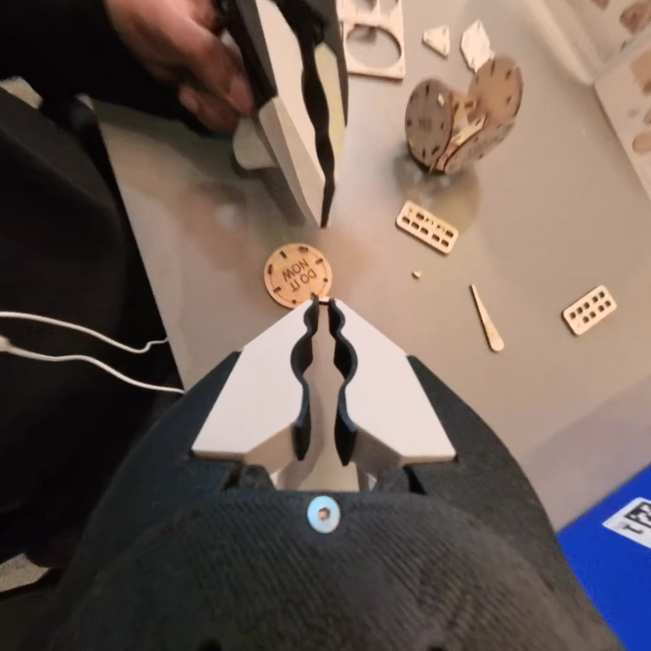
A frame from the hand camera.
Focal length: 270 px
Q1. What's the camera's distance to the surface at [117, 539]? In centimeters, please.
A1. Approx. 5.0 cm

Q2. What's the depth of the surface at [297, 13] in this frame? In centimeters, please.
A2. Approx. 14.6 cm

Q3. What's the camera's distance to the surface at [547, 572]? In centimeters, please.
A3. Approx. 4.6 cm

